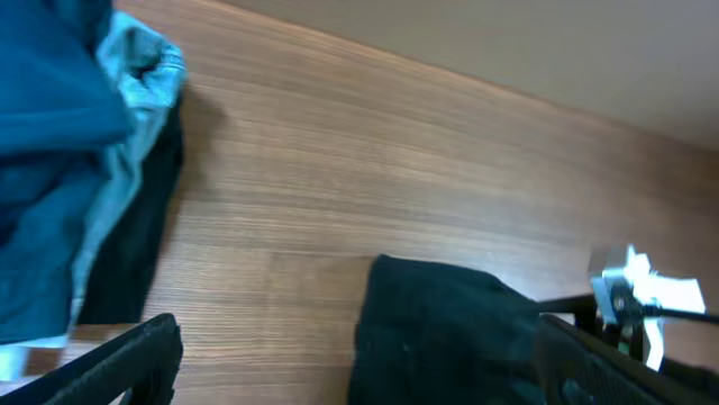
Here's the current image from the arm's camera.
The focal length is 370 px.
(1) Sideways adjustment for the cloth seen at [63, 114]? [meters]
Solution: 0.17 meters to the left.
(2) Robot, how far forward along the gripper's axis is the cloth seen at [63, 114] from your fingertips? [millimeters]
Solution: Approx. 143 millimeters.
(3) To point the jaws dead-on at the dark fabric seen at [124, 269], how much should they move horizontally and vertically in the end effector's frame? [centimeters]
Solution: It's 18 centimeters to the left and 10 centimeters down in the gripper's frame.
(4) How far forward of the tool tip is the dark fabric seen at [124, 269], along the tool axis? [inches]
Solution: 6 inches ahead.
